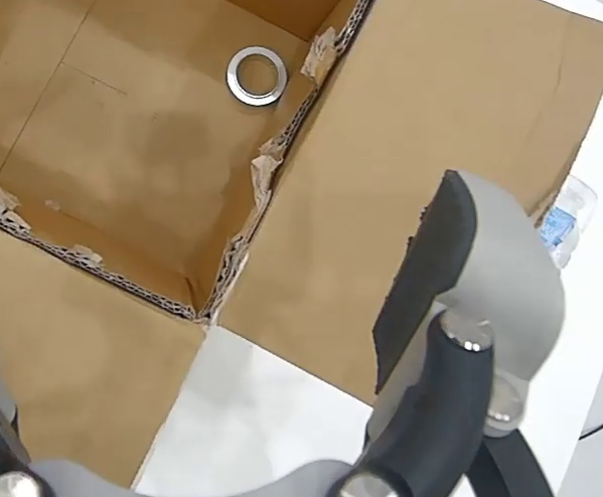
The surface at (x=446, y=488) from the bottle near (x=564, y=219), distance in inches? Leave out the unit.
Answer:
15.5
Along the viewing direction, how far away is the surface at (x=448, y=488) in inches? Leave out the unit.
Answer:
3.0
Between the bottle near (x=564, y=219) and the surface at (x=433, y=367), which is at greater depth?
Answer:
bottle near (x=564, y=219)
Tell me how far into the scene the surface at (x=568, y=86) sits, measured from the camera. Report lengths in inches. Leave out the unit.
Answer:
10.2
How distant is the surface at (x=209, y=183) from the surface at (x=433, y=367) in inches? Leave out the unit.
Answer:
12.9
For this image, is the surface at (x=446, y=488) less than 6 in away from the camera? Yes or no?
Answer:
Yes.
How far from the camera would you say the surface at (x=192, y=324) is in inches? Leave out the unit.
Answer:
9.6
